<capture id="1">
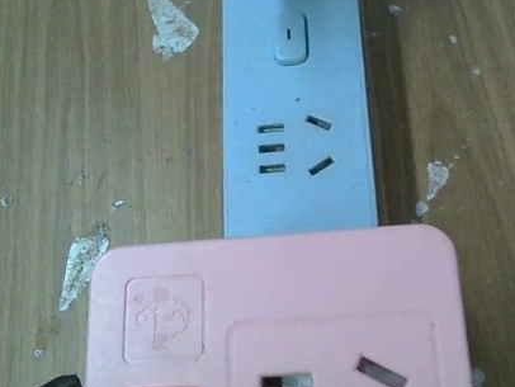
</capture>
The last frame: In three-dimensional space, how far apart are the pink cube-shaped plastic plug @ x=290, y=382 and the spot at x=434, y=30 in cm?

15.1 centimetres

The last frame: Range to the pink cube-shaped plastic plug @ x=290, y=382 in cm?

7.3 centimetres

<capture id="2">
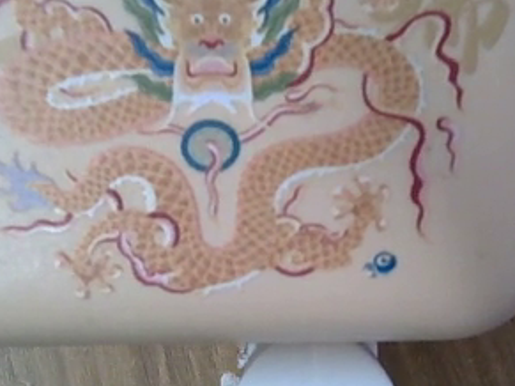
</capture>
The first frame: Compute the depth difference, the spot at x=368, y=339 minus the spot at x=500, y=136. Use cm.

-9.3 centimetres

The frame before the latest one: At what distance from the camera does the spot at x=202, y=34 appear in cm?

19.8 centimetres

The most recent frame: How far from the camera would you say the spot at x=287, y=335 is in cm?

5.6 centimetres

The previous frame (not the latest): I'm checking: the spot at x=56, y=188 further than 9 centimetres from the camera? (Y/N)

Y

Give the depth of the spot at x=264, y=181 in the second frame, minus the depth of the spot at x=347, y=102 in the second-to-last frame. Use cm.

-9.4 centimetres

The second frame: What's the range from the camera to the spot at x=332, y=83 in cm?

5.4 centimetres

